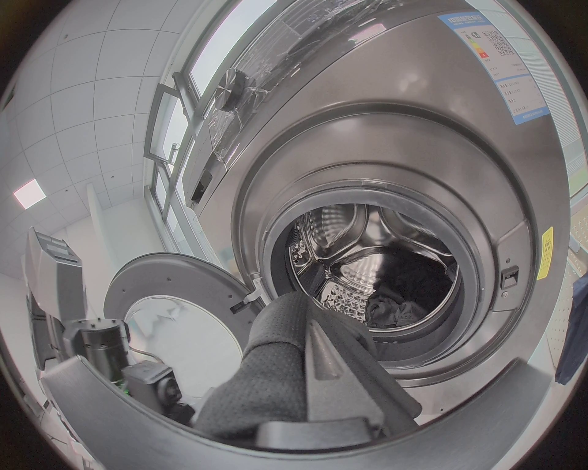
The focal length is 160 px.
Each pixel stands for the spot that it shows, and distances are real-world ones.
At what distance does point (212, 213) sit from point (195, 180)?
74mm

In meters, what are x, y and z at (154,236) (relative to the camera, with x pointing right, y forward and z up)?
(-3.093, 2.829, -0.050)

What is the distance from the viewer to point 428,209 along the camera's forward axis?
0.352 ft

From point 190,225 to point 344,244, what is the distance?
2.670 meters

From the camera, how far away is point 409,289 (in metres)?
0.372

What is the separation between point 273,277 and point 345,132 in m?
0.246

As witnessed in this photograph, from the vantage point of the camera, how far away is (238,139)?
0.182 meters

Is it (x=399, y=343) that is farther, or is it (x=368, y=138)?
(x=399, y=343)

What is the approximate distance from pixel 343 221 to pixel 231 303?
369 mm

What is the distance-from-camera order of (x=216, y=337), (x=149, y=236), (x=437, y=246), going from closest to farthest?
1. (x=216, y=337)
2. (x=437, y=246)
3. (x=149, y=236)

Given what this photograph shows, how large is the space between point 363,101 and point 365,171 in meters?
0.060

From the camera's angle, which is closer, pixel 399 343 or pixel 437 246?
pixel 399 343

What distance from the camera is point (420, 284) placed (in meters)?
0.361

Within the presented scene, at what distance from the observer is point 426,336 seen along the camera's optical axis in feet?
0.614

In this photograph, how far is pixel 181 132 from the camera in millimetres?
1530

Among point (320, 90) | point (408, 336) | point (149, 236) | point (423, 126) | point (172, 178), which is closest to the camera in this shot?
point (423, 126)

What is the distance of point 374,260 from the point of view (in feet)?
1.499

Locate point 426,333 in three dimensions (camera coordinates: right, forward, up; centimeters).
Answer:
(22.4, 19.1, -16.7)

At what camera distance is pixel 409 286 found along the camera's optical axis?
379mm

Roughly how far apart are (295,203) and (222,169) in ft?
0.447

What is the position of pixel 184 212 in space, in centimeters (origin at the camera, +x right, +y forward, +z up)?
(-181.0, 230.4, 37.4)

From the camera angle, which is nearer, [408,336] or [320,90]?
[320,90]

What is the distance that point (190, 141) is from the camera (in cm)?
150.9
